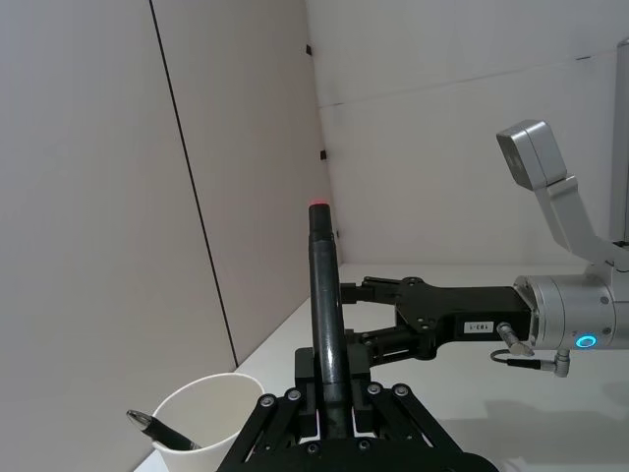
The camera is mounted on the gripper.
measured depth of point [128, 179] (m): 0.400
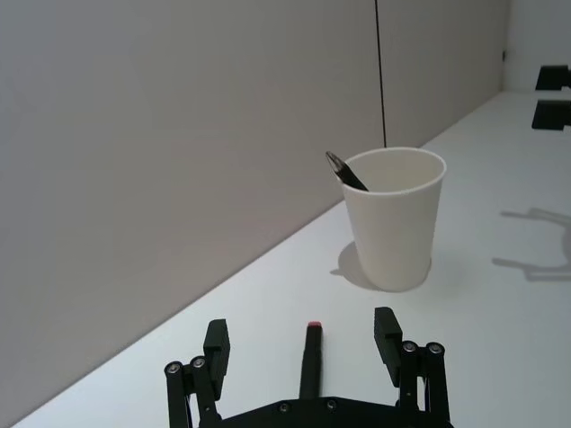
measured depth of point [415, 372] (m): 0.144
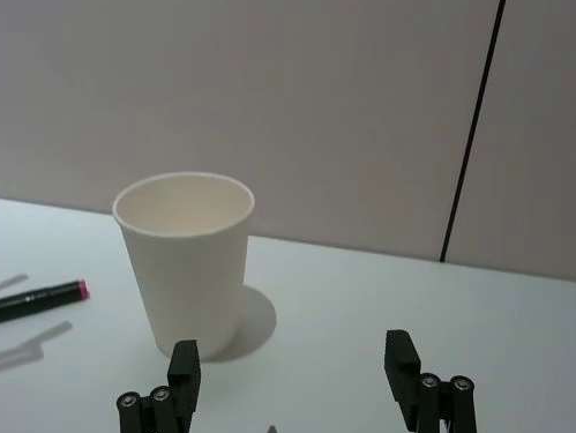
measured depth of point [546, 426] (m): 0.294
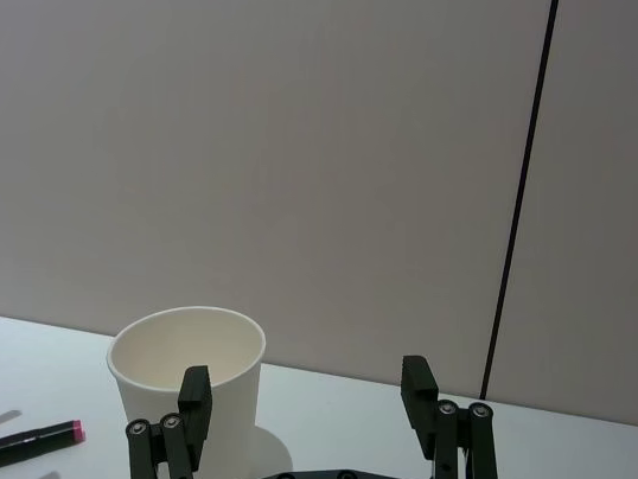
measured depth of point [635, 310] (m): 0.357
